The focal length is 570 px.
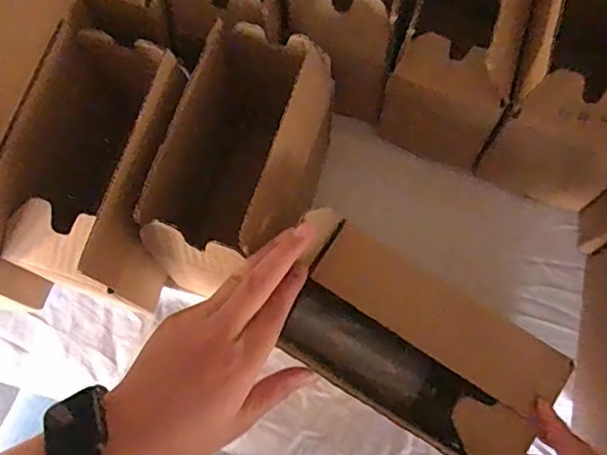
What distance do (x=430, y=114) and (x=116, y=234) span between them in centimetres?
28.5

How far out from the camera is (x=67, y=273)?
396 mm

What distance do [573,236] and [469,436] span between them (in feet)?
0.81

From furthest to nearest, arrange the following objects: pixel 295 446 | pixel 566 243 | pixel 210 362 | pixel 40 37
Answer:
pixel 566 243
pixel 295 446
pixel 40 37
pixel 210 362

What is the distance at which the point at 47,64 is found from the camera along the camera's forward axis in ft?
1.30

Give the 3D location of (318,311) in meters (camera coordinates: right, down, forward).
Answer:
(0.011, 0.065, 0.450)

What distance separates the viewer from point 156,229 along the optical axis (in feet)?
1.21

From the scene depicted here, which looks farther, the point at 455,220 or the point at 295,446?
the point at 455,220

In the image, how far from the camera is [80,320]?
506mm

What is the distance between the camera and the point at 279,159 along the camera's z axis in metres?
0.39

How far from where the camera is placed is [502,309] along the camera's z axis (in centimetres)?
52.1

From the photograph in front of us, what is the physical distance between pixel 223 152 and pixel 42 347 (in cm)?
24.2

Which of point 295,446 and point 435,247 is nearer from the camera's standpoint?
point 295,446

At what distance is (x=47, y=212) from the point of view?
15.17 inches

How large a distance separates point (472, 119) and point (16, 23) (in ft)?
1.19

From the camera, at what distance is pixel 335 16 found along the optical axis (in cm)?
45.0

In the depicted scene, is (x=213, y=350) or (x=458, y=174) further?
(x=458, y=174)

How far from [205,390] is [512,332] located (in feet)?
0.68

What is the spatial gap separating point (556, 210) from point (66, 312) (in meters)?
0.46

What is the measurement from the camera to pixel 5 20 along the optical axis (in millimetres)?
351

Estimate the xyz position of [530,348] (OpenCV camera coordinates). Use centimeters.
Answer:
(14.5, 7.7, 38.8)

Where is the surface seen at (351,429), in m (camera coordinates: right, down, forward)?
(0.039, 0.168, 0.493)

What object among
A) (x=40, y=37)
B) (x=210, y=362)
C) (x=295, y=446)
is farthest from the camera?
(x=295, y=446)
